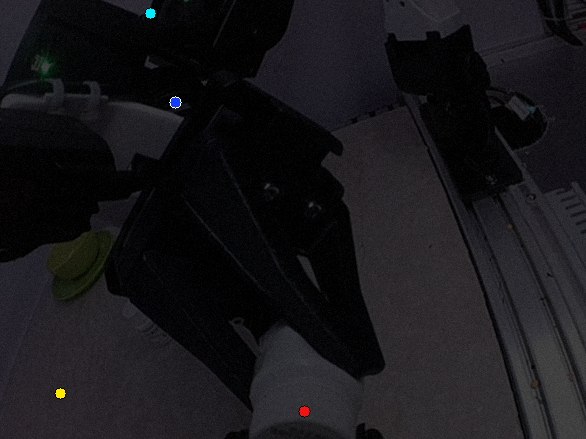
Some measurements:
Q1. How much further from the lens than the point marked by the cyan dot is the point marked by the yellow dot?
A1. 240 mm

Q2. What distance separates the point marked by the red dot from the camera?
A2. 83 mm

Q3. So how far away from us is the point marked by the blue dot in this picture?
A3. 194 mm

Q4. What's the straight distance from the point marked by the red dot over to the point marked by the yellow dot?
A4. 528 mm

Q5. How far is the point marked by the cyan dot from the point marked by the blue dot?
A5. 79 mm

